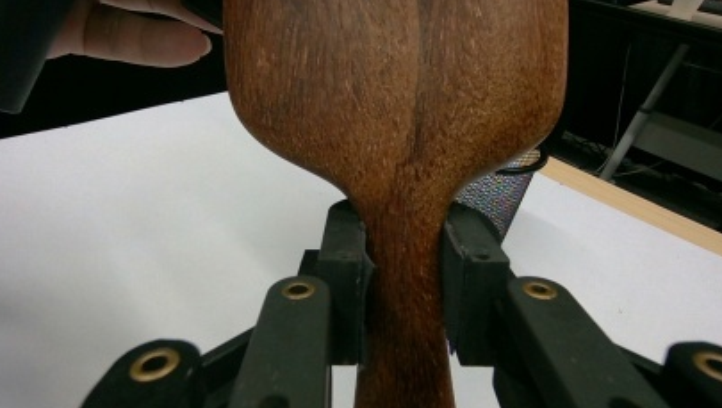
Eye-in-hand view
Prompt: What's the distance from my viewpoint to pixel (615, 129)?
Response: Close to 172.3 centimetres.

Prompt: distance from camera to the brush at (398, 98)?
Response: The camera is 8.1 centimetres from the brush at (398, 98).

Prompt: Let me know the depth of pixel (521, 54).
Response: The depth is 8.0 centimetres.

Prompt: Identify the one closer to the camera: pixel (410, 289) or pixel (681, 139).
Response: Pixel (410, 289) is in front.

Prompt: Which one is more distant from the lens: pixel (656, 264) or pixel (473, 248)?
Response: That's pixel (656, 264).

